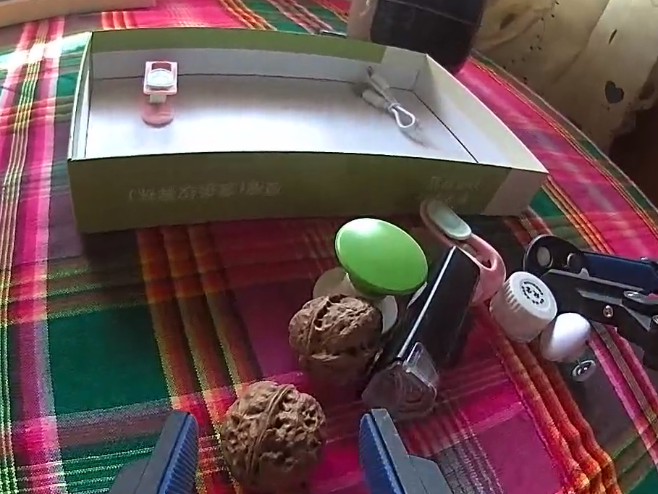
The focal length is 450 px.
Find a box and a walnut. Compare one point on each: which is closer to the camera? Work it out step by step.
Box: at (271, 130), depth ≈ 23.3 cm
Walnut: at (271, 431), depth ≈ 10.8 cm
Compare the depths: 10.8 < 23.3
Closer to the camera: walnut
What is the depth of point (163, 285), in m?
0.158
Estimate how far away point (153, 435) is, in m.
0.126
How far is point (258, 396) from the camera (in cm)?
11.7
